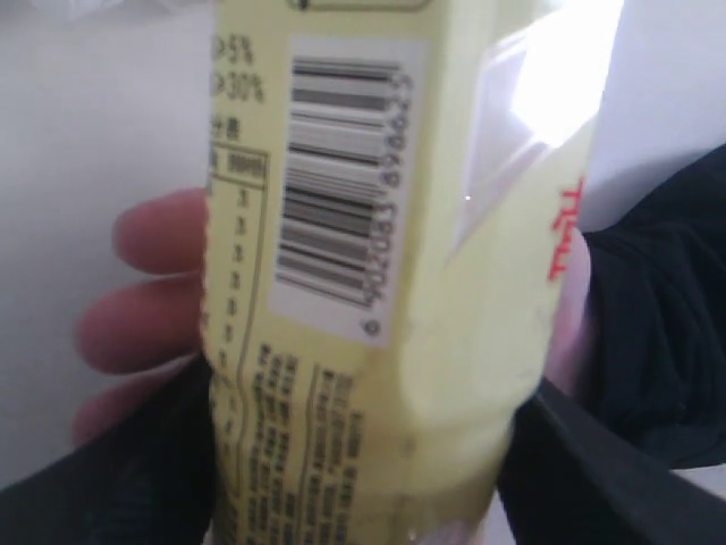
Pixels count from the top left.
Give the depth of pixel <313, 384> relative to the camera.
I'd say 3 inches.

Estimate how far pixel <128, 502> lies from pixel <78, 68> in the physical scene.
Roughly 6 inches.

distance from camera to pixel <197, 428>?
Pixel <197, 428> sits about 4 inches away.

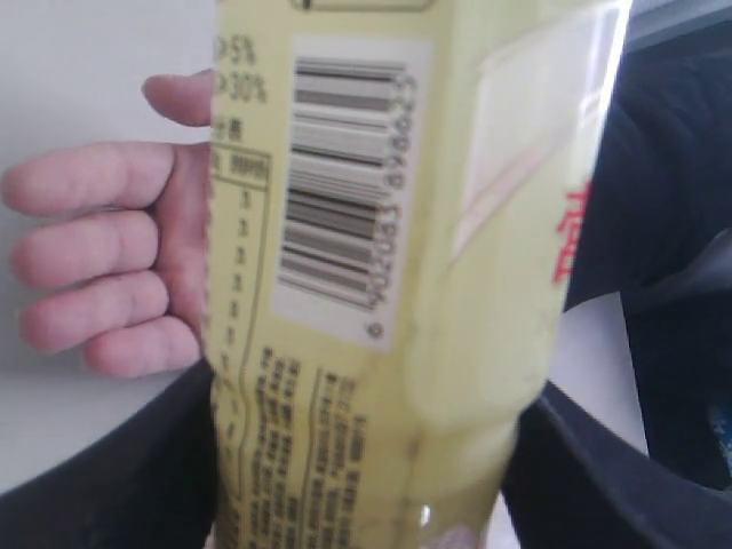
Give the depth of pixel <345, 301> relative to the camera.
I'd say 3 inches.

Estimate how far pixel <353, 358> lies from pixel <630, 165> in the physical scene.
Roughly 13 inches.

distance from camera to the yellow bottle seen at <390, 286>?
The yellow bottle seen at <390, 286> sits about 3 inches away.

